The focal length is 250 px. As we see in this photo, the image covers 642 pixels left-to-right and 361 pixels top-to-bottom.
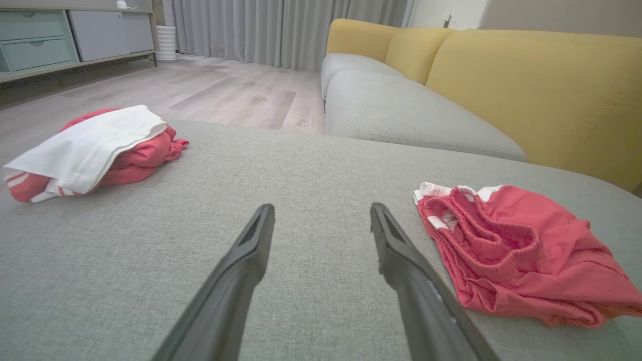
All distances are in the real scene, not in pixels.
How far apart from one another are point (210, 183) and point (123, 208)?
8.7 cm

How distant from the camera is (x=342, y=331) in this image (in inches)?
6.89

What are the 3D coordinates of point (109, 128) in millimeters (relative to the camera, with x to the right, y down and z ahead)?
(-231, -68, 258)

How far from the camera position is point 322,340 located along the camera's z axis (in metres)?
0.170

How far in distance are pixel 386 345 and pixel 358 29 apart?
2.909m

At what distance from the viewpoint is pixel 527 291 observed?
0.184 m

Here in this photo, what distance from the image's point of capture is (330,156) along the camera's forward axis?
1.244ft

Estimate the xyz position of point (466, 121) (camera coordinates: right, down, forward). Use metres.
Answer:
(0.467, -0.225, 0.780)

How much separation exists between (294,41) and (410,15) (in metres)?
1.502

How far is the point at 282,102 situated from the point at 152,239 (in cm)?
190.4

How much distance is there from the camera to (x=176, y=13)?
10.259 feet

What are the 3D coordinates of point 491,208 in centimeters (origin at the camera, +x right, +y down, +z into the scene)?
(17.4, 1.8, 24.7)

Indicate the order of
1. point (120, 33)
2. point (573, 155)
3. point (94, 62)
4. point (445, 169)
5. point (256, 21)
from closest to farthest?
point (445, 169) < point (573, 155) < point (94, 62) < point (120, 33) < point (256, 21)

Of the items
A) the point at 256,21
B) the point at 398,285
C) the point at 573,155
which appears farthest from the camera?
the point at 256,21

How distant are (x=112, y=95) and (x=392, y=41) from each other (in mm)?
2438

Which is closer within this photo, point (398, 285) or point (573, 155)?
point (398, 285)

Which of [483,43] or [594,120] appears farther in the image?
[483,43]

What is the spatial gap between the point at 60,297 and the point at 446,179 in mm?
430

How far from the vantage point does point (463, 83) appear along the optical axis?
3.771ft

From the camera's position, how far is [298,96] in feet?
7.153

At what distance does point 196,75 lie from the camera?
2379 millimetres

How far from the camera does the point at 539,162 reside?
0.708m
